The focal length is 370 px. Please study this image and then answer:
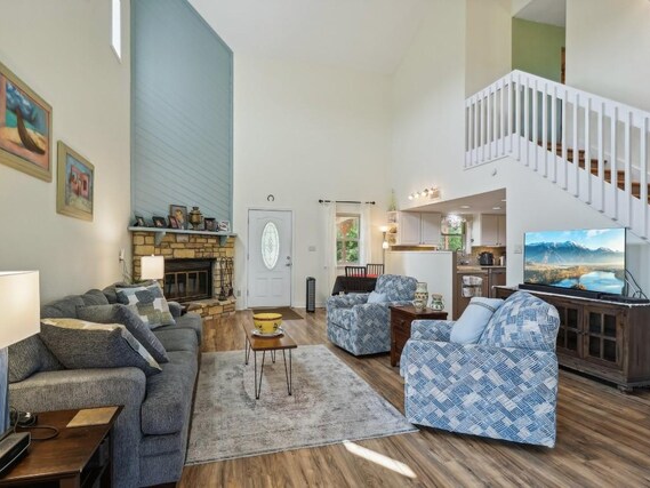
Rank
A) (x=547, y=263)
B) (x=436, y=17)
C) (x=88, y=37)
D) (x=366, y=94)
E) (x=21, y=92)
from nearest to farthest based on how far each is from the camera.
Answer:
(x=21, y=92), (x=88, y=37), (x=547, y=263), (x=436, y=17), (x=366, y=94)

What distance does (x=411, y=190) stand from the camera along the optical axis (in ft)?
24.4

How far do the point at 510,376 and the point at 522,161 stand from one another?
11.1 ft

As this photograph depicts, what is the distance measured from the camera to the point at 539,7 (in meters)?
6.10

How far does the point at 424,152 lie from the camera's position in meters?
7.08

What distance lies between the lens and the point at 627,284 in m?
3.63

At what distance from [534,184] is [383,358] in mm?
2813

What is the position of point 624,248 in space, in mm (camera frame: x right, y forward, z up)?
(2739, 3516, -42)

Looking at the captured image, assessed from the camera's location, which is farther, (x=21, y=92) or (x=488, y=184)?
(x=488, y=184)

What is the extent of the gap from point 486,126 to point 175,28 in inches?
205

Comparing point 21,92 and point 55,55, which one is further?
point 55,55

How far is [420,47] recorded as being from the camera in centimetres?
724

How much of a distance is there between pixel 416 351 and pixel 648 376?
2.37 meters

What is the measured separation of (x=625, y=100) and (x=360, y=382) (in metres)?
4.46

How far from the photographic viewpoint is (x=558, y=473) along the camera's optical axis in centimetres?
211

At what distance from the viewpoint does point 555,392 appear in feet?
7.56

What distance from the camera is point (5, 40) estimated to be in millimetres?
2012

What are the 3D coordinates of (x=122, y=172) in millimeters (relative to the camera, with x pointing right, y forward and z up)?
(-2636, 4703, 937)

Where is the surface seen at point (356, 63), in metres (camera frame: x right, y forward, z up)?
(0.68, 8.02, 3.90)

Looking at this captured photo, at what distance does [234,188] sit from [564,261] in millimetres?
5573

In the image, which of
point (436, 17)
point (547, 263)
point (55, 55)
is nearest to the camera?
point (55, 55)

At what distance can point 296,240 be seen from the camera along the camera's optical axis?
7.71m

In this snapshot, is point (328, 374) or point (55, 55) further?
point (328, 374)
